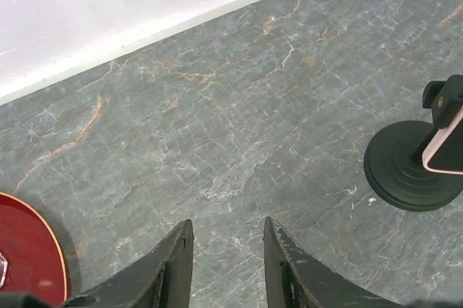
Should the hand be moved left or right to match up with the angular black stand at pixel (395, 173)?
right
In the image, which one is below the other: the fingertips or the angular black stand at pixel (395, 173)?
the fingertips
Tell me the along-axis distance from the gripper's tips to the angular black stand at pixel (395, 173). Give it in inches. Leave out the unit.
7.8
